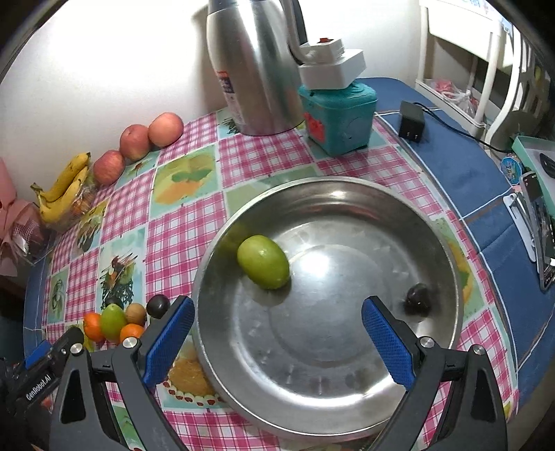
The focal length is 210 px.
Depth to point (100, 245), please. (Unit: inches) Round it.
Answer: The depth of point (100, 245) is 11 inches.
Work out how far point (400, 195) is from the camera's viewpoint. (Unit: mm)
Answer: Point (400, 195) appears at a camera distance of 179 millimetres.
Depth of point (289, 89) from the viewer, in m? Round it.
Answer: From the lens, point (289, 89) is about 0.25 metres away.
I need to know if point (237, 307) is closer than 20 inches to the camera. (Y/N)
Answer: Y
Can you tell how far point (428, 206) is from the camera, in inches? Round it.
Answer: Point (428, 206) lies at roughly 8 inches from the camera.
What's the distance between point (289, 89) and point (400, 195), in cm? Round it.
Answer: Going straight from point (289, 89) to point (400, 195) covers 21 centimetres.
